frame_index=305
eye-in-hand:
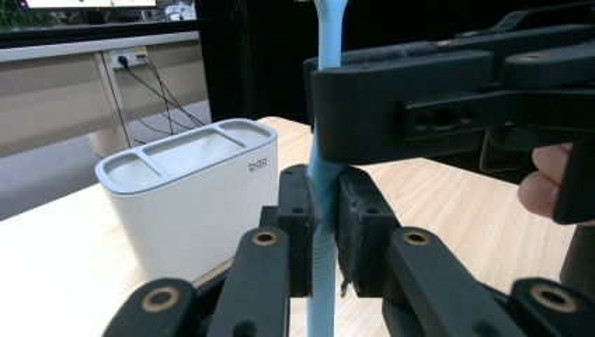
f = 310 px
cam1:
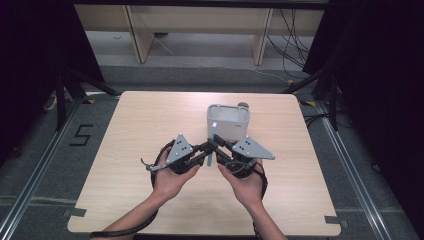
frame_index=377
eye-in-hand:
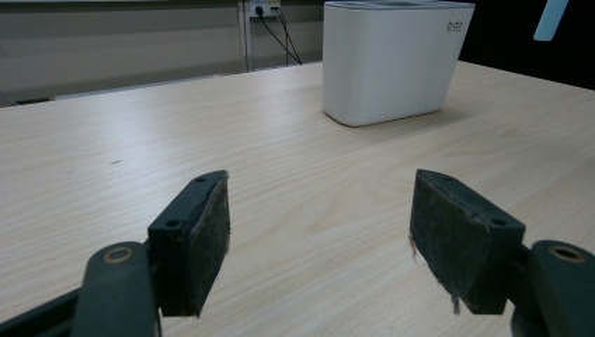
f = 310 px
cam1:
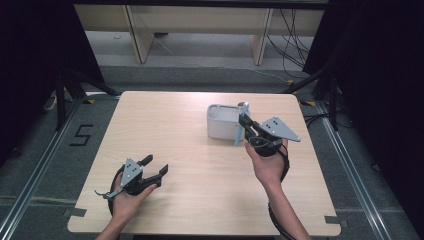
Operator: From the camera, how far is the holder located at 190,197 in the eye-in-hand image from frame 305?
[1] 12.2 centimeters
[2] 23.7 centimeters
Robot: 2
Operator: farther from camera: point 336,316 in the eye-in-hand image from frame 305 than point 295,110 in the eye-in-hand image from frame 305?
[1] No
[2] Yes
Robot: 1
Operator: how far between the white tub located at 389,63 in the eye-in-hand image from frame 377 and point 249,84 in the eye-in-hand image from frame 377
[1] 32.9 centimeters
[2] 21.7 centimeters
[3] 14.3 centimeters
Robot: 2
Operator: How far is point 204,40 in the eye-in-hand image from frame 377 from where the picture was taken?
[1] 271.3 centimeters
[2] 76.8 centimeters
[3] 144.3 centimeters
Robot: 3
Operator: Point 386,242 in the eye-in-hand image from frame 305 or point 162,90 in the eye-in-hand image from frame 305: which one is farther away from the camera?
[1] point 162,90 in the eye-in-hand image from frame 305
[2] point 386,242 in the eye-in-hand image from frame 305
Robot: 1
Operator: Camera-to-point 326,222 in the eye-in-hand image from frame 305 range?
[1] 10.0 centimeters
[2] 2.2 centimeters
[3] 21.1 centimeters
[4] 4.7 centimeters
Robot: 1
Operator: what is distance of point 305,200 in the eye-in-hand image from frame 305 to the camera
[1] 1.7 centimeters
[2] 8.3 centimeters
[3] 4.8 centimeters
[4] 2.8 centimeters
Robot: 2
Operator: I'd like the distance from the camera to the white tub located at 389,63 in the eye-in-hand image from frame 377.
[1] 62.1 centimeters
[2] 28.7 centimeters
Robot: 2
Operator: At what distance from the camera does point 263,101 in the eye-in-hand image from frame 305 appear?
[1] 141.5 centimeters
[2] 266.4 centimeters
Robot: 1
